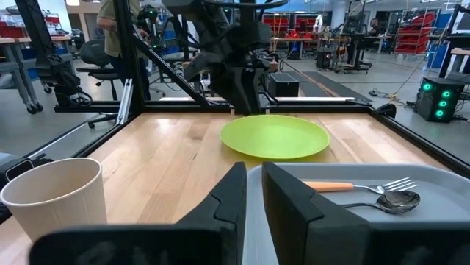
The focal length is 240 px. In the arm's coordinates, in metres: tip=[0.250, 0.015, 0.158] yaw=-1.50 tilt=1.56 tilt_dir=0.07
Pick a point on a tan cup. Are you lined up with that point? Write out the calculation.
Tan cup: pixel (46, 202)
Spot straight below the gripper: below the image
Offset right in the image ≈ -0.171 m
Offset up in the image ≈ 0.071 m
Image right, in the arm's axes = (cos(yaw), sin(yaw)) = (cos(-1.50), sin(-1.50)) = (0.071, -0.997)
Image up, in the arm's axes = (-sin(yaw), cos(yaw)) = (0.997, 0.071)
Move = offset right · image right + offset up · image up = -0.171 · (0.071, -0.997) + 0.071 · (0.997, 0.071) = (0.059, 0.176) m
New position = tip + move = (0.250, 0.015) + (0.059, 0.176) = (0.309, 0.191) m
Length of the move = √(0.059² + 0.176²) = 0.186 m
Lined up (within 0.02 m)? 0.186 ≥ 0.02, so no
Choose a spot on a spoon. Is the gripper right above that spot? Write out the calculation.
Spoon: pixel (395, 202)
Spot straight below the gripper: below the image
Offset right in the image ≈ 0.216 m
Offset up in the image ≈ 0.179 m
Image right, in the arm's axes = (cos(yaw), sin(yaw)) = (cos(-1.50), sin(-1.50)) = (0.071, -0.997)
Image up, in the arm's axes = (-sin(yaw), cos(yaw)) = (0.997, 0.071)
Move = offset right · image right + offset up · image up = 0.216 · (0.071, -0.997) + 0.179 · (0.997, 0.071) = (0.194, -0.203) m
New position = tip + move = (0.250, 0.015) + (0.194, -0.203) = (0.444, -0.188) m
Length of the move = √(0.194² + (-0.203)²) = 0.281 m
Lined up (within 0.02 m)? 0.281 ≥ 0.02, so no
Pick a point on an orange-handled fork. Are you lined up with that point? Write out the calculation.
Orange-handled fork: pixel (404, 184)
Spot straight below the gripper: below the image
Offset right in the image ≈ 0.268 m
Offset up in the image ≈ 0.236 m
Image right, in the arm's axes = (cos(yaw), sin(yaw)) = (cos(-1.50), sin(-1.50)) = (0.071, -0.997)
Image up, in the arm's axes = (-sin(yaw), cos(yaw)) = (0.997, 0.071)
Move = offset right · image right + offset up · image up = 0.268 · (0.071, -0.997) + 0.236 · (0.997, 0.071) = (0.254, -0.250) m
New position = tip + move = (0.250, 0.015) + (0.254, -0.250) = (0.504, -0.235) m
Length of the move = √(0.254² + (-0.250)²) = 0.356 m
Lined up (within 0.02 m)? 0.356 ≥ 0.02, so no
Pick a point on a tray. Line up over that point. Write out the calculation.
Tray: pixel (443, 188)
Spot straight below the gripper: below the image
Offset right in the image ≈ 0.319 m
Offset up in the image ≈ 0.220 m
Image right, in the arm's axes = (cos(yaw), sin(yaw)) = (cos(-1.50), sin(-1.50)) = (0.071, -0.997)
Image up, in the arm's axes = (-sin(yaw), cos(yaw)) = (0.997, 0.071)
Move = offset right · image right + offset up · image up = 0.319 · (0.071, -0.997) + 0.220 · (0.997, 0.071) = (0.242, -0.302) m
New position = tip + move = (0.250, 0.015) + (0.242, -0.302) = (0.492, -0.287) m
Length of the move = √(0.242² + (-0.302)²) = 0.387 m
Already lined up (within 0.02 m)? 0.387 ≥ 0.02, so no
